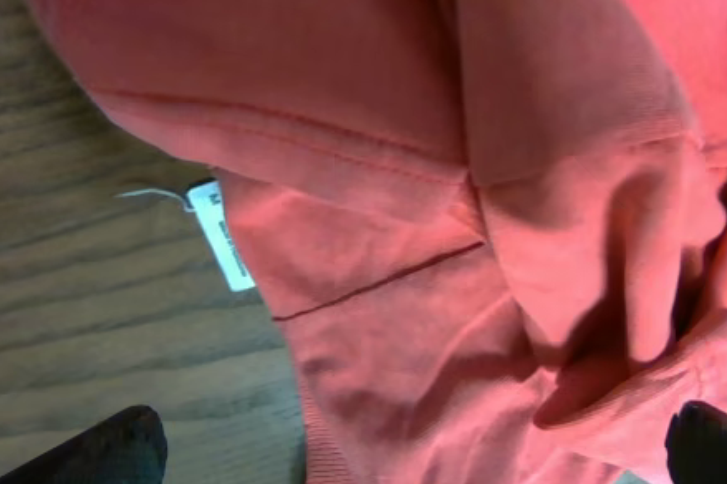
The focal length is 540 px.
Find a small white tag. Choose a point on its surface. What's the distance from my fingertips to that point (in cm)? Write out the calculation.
Where the fingertips would meet: at (413, 432), depth ~ 9.5 cm
Small white tag: at (206, 198), depth ~ 14.7 cm
Forward = object depth - fingertip depth = 14.7 - 9.5 = 5.2 cm
Right of the fingertips ~ -5.7 cm
Down from the fingertips ~ -4.6 cm
Total distance = sqrt(forward**2 + right**2 + down**2) = sqrt(5.2**2 + (-5.7)**2 + (-4.6)**2) = 9.0 cm
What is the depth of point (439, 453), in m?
0.154
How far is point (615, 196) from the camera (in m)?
0.120
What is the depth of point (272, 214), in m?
0.137
